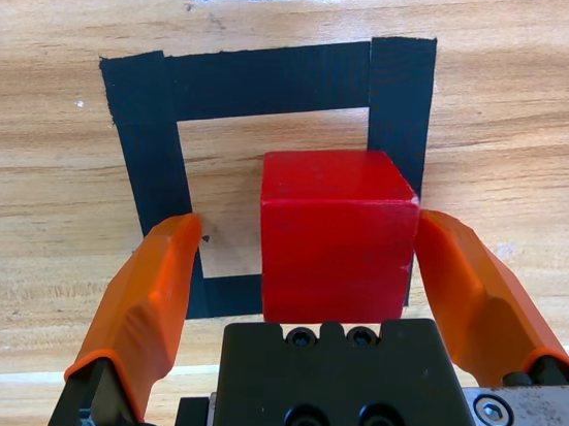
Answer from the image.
Question: Say how far the spot at column 8, row 32 is from the spot at column 31, row 132. I need it in millimeters. Number only.
Answer: 31

Question: The spot at column 31, row 132 closer than 200 mm to the lens? (yes/no)
Answer: yes

Question: How far off is the spot at column 240, row 341 from whoever took this picture in millimeters? Number only.
Answer: 78

Question: is the spot at column 494, row 210 more distant from the lens than the spot at column 539, row 419
(yes/no)
Answer: yes

